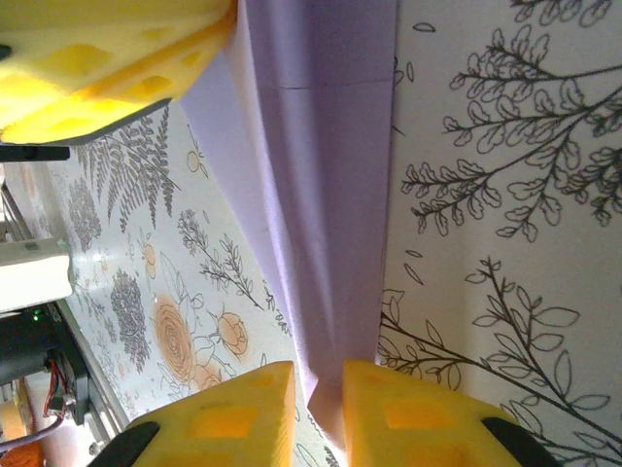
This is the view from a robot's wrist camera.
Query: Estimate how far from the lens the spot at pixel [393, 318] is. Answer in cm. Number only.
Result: 8.8
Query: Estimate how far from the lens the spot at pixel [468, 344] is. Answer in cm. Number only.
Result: 7.5
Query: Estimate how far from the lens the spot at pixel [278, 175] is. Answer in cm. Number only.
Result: 8.2
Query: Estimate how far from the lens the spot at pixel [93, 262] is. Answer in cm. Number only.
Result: 26.2
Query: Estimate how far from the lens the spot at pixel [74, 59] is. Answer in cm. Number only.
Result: 6.1
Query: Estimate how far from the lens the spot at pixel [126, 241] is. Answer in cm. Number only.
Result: 20.7
